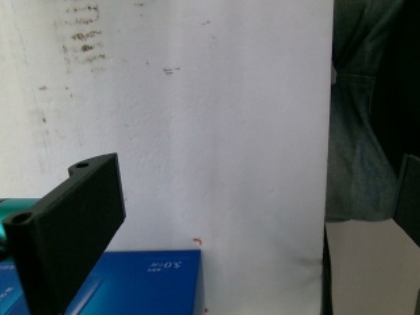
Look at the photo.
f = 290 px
Query: What depth would a depth sensor at the camera report for the point at [397, 58]? Use a full sentence.
Result: The camera depth at the point at [397, 58] is 0.314 m.
Query: Tell me the distance between the camera and the blue box @ [153, 281]. Use a full sentence.
Result: The camera depth at the blue box @ [153, 281] is 0.277 m.
Query: What's the depth to the point at [194, 282]? Use a full sentence.
Result: The image puts the point at [194, 282] at a depth of 0.273 m.
Query: Given the point at [271, 73] and the point at [155, 244], return the one closer to the camera. Use a full sentence.
Result: Depth-wise, of the point at [271, 73] and the point at [155, 244], the nearer is the point at [271, 73].
Query: Tell me how far into the scene the point at [263, 106] sits, measured from the camera. Use a full sentence.
Result: Measured from the camera, the point at [263, 106] is 0.288 m away.
